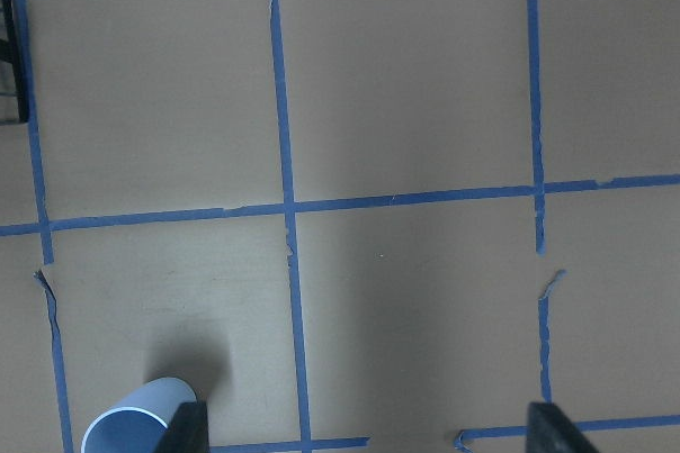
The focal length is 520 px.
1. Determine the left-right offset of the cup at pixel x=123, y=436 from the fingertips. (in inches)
Something like 7.6 inches to the left.
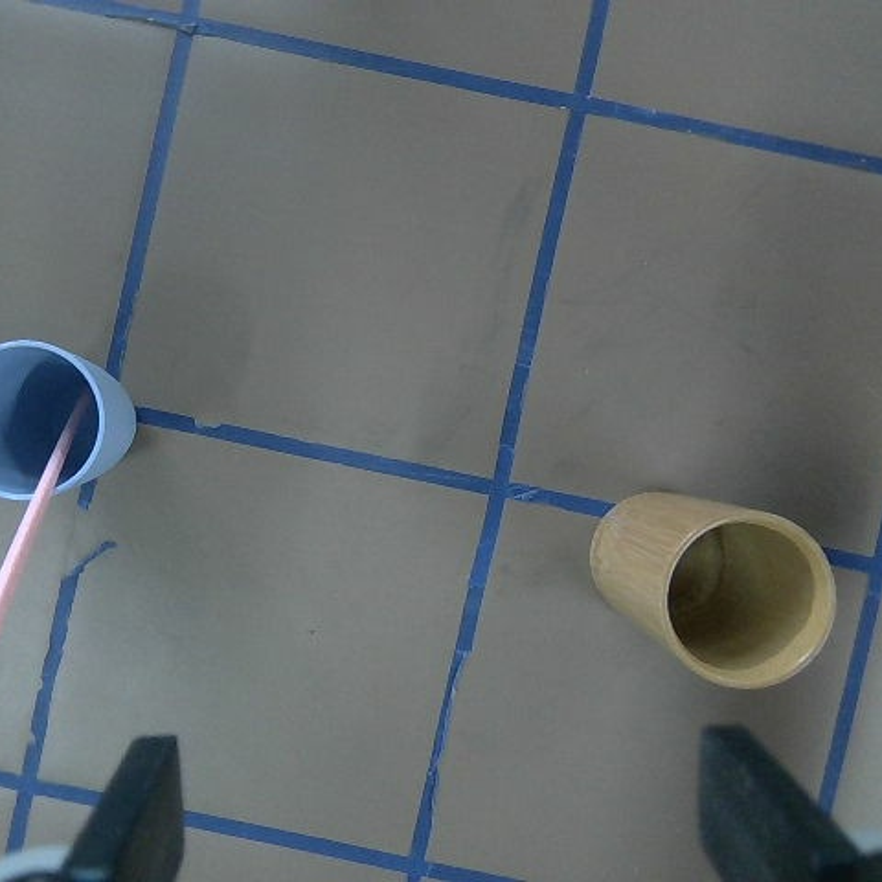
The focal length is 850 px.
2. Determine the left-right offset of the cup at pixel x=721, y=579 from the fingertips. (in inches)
Something like 7.7 inches to the right.
